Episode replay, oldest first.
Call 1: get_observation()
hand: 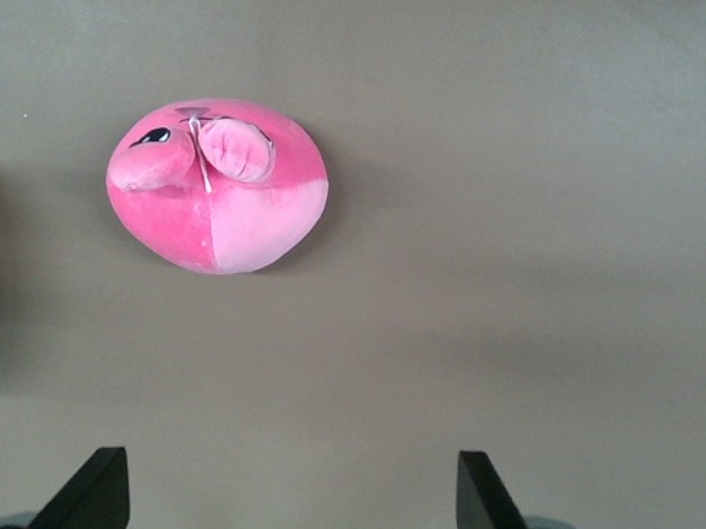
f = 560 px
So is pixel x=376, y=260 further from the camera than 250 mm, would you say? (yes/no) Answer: Yes.
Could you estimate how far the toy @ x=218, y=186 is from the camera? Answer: 419 mm.
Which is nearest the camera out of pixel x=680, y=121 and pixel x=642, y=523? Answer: Pixel x=680, y=121.
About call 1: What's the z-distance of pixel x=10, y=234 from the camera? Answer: 561 mm.
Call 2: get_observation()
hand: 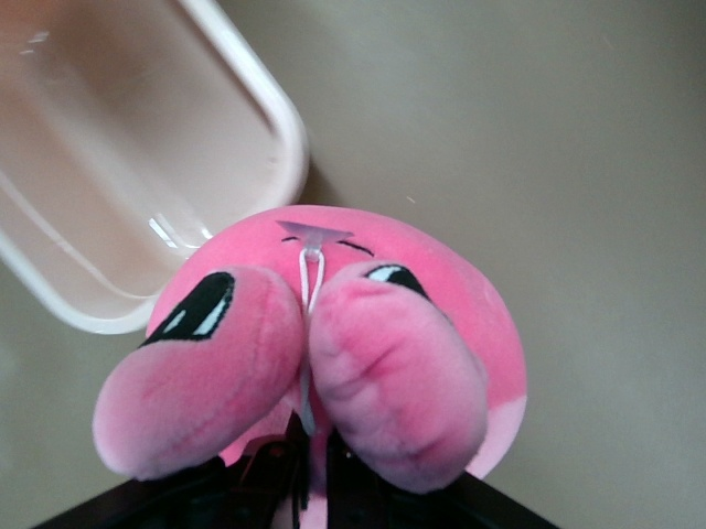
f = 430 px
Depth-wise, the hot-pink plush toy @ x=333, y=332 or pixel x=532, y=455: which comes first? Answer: The hot-pink plush toy @ x=333, y=332.
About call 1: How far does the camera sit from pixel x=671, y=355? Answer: 622 mm.
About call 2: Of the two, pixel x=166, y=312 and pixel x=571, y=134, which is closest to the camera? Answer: Pixel x=166, y=312.
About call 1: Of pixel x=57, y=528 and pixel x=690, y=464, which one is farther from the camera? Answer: Pixel x=690, y=464.
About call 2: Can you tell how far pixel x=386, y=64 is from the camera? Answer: 391 mm.
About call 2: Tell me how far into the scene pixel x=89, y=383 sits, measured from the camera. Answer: 485 mm.
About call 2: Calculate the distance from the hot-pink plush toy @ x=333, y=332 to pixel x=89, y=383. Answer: 496 mm.
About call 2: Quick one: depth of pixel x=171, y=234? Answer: 431 mm.
